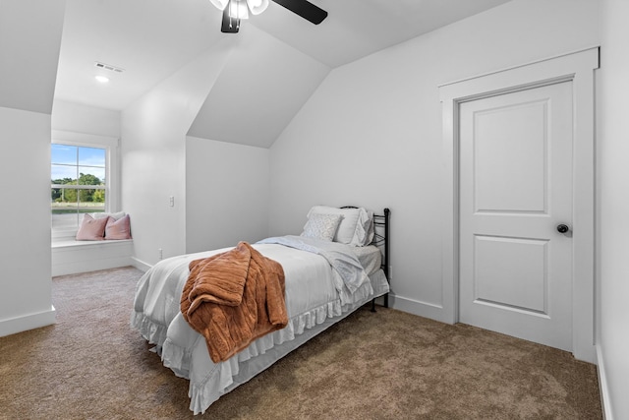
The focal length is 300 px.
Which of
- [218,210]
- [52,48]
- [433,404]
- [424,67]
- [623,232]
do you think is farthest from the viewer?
[218,210]

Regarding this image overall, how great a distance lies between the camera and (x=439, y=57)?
2.67 metres

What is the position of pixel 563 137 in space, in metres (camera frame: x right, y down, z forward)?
(1.77, -0.52, 2.15)

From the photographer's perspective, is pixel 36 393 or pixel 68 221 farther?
pixel 68 221

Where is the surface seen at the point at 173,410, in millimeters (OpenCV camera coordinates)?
(-715, 1017, 1536)

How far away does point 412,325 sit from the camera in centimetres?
262

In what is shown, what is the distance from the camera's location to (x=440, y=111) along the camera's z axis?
105 inches

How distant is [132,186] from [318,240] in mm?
3510

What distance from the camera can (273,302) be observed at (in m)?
1.75

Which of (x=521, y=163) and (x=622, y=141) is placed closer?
(x=622, y=141)

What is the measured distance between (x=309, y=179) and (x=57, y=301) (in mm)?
2996

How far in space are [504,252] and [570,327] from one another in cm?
64

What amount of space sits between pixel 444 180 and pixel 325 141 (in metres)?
1.48

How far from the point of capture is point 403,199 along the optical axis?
9.60 feet

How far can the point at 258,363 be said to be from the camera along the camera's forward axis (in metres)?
1.82

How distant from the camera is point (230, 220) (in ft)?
12.7

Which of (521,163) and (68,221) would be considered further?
(68,221)

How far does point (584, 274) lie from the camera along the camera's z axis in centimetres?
202

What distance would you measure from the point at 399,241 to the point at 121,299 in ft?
9.80

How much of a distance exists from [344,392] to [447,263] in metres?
1.49

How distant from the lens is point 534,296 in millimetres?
2309

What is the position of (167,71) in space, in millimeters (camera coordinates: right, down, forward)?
(-1784, -1682, 3678)

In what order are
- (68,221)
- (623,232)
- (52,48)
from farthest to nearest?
(68,221) > (52,48) > (623,232)
